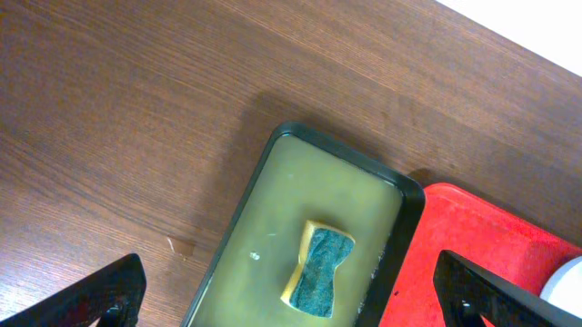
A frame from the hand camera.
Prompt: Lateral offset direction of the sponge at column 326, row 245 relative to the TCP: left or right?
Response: right

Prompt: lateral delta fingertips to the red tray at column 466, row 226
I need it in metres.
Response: right 0.225 m

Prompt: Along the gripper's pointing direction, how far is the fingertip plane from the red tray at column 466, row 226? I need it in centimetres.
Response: 23.4 cm

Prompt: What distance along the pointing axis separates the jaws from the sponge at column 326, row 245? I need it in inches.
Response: 6.9 in

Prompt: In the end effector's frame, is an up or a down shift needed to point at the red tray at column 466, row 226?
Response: down

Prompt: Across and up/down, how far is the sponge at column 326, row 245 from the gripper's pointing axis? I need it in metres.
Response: right 0.037 m; down 0.147 m

